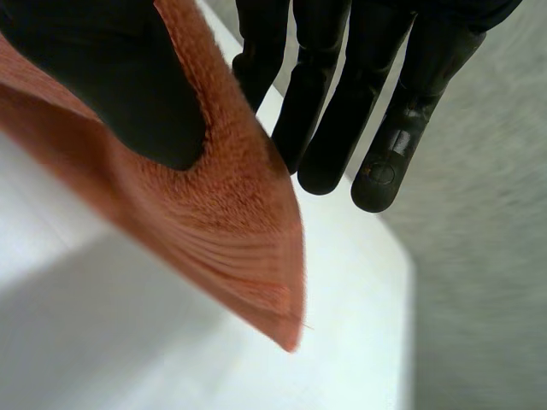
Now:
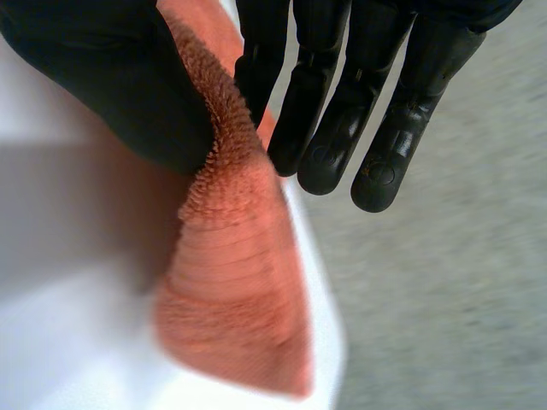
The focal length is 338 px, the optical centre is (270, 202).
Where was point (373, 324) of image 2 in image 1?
[429, 233]
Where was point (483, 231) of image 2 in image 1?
[496, 120]
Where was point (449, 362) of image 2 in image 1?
[507, 241]
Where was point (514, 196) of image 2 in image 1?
[514, 79]
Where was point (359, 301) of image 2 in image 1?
[411, 219]
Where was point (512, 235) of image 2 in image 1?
[524, 114]
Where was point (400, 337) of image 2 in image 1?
[457, 236]
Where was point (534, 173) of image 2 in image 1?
[525, 53]
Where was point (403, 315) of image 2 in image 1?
[453, 216]
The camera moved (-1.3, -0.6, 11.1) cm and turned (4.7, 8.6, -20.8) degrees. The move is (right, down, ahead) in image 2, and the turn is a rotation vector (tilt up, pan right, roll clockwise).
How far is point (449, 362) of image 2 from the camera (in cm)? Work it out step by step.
Same point in image 1: (507, 241)
Lens distortion: small
With the camera's turn undone = (507, 241) rotated by (-4.7, -8.6, 20.8) degrees = (412, 333)
Shift in x = 412 - 449 = -37 px
Pixels from centre = 412 - 270 = 142 px
Depth = (focal length * move right - pixels from centre * move ahead) / shift = (338 * (-1.3) - 142 * 11.1) / (-37) = (-439.4 - 1576.2) / (-37) = -2015.6 / (-37) = 54.5 cm
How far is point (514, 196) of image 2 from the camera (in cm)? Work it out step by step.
Same point in image 1: (514, 79)
Lens distortion: small
With the camera's turn undone = (514, 79) rotated by (-4.7, -8.6, 20.8) degrees = (461, 194)
Shift in x = 461 - 514 = -53 px
Pixels from centre = 461 - 270 = 191 px
Depth = (focal length * move right - pixels from centre * move ahead) / shift = (338 * (-1.3) - 191 * 11.1) / (-53) = (-439.4 - 2120.1) / (-53) = -2559.5 / (-53) = 48.3 cm
